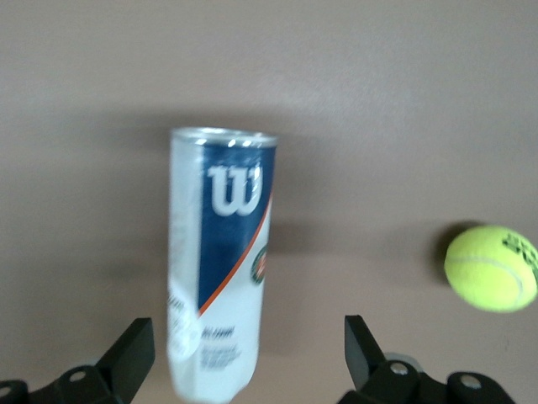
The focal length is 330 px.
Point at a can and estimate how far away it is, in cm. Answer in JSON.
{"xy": [221, 167], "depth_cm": 20.1}
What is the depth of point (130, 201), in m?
0.281
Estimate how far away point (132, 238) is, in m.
0.290
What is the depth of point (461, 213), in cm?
28.6
